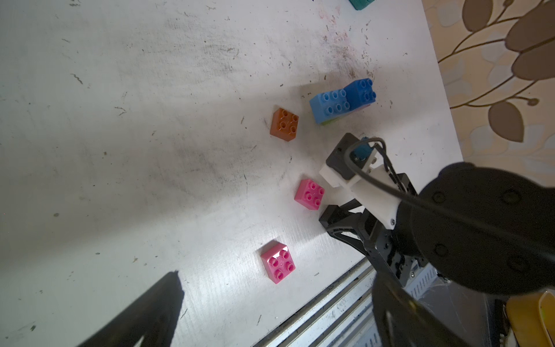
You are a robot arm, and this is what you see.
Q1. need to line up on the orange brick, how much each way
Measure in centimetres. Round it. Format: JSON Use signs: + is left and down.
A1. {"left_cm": -1, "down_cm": -3}

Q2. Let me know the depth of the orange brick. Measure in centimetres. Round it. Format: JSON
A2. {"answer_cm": 26}

